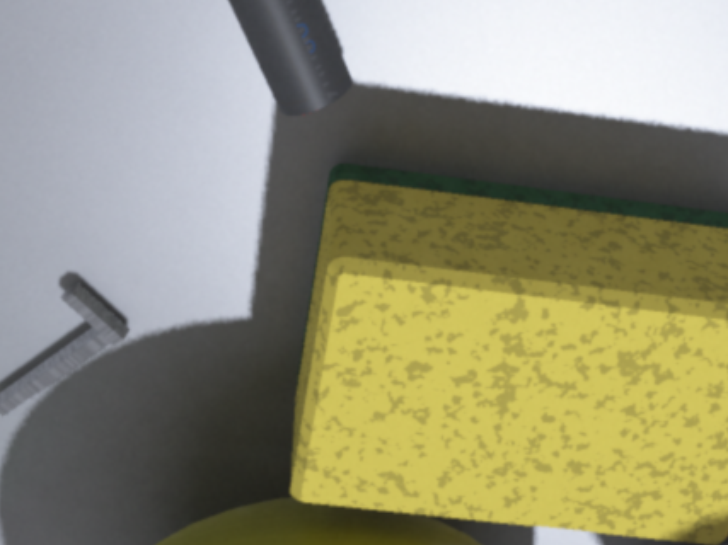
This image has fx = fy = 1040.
how far apart point (612, 484) and the sponge seen at (544, 356)
Answer in centimeters. Roughly is fine.
=> A straight line from point (612, 484) to the sponge seen at (544, 356) would be 3 centimetres long.
how far apart point (113, 443) and the hex key seen at (70, 353)
Answer in centimeters. Roughly is fine.
=> A straight line from point (113, 443) to the hex key seen at (70, 353) would be 3 centimetres long.
how far apart point (710, 31) and point (466, 319)
Answer in centimeters. Roughly is fine.
=> A straight line from point (710, 31) to point (466, 319) would be 7 centimetres long.
how far apart point (173, 29) and point (703, 530)
Answer in centimeters. Roughly is fine.
=> A straight line from point (173, 29) to point (703, 530) would be 14 centimetres long.
